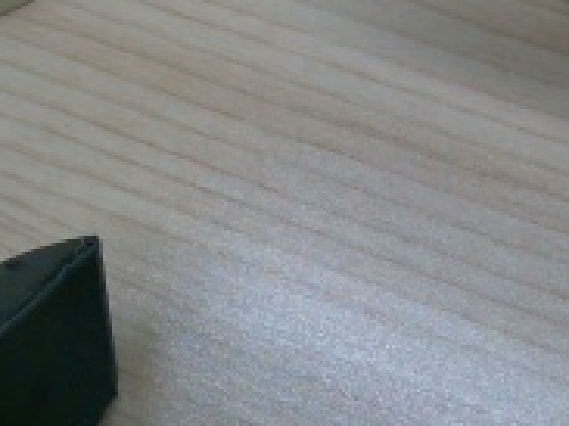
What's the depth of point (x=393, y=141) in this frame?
approximately 114 millimeters

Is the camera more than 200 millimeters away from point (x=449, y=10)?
no

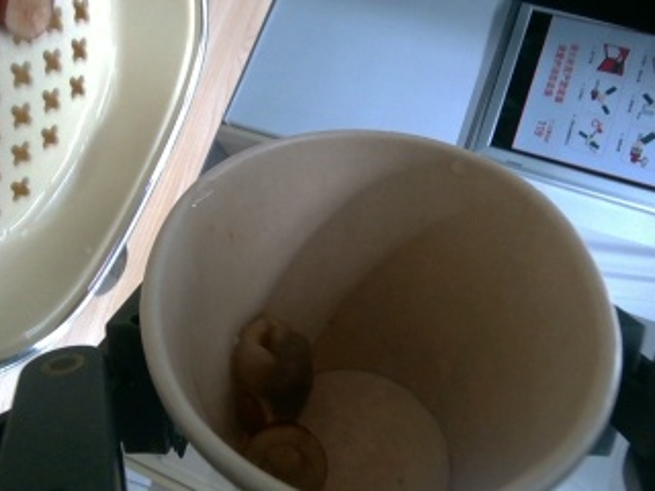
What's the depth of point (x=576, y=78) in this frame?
approximately 1456 millimeters

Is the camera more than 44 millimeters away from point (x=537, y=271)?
yes

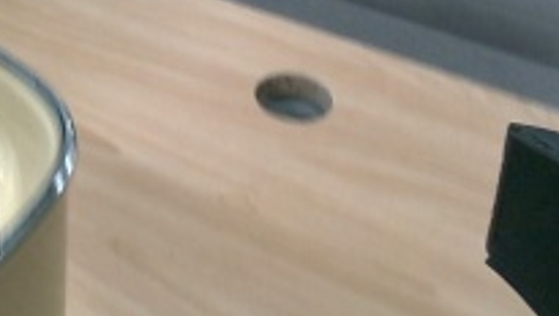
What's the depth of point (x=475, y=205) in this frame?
approximately 339 millimeters

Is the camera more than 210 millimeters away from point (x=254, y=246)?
yes

